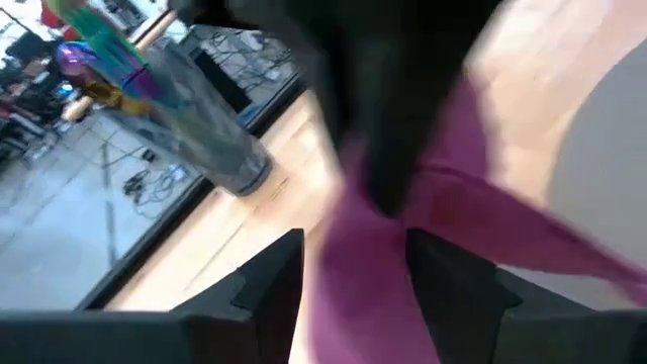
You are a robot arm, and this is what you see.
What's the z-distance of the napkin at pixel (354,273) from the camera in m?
0.1 meters
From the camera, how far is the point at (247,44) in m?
2.6 meters
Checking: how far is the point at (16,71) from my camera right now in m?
3.1 meters
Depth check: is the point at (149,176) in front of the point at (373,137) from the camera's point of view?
no
